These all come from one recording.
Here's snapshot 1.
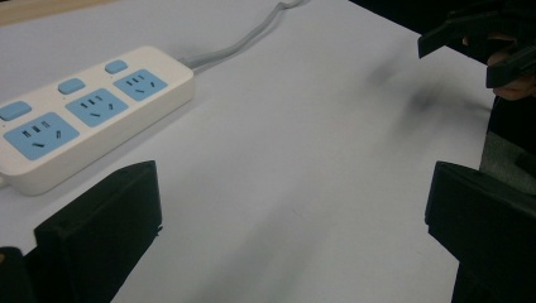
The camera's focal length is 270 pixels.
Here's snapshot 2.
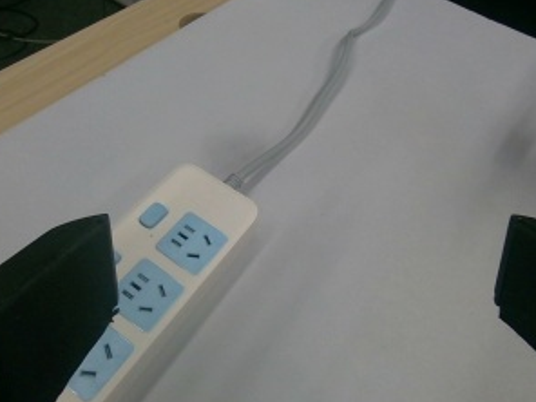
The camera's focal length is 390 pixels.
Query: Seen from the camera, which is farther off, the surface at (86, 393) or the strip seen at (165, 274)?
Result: the strip seen at (165, 274)
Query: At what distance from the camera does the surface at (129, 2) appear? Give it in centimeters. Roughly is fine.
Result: 156 cm
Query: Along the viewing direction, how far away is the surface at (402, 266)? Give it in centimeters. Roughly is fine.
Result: 29 cm
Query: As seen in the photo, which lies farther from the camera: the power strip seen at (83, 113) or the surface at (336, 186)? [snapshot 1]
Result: the surface at (336, 186)
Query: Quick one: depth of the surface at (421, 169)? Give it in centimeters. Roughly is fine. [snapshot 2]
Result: 34 cm
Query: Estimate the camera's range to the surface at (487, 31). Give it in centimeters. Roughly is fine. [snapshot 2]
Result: 48 cm
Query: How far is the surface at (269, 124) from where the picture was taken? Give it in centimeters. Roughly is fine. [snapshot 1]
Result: 29 cm
